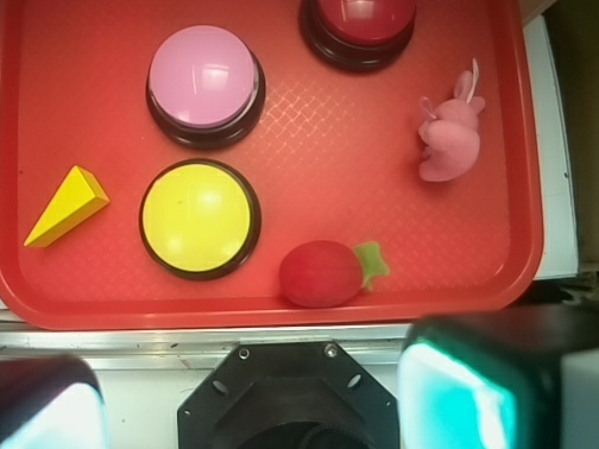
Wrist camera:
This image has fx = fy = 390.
How much distance separates the camera from the pink plush toy? A rough figure will do. 260 mm
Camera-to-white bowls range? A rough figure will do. Not in the image
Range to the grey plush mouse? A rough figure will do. No grey plush mouse in this image
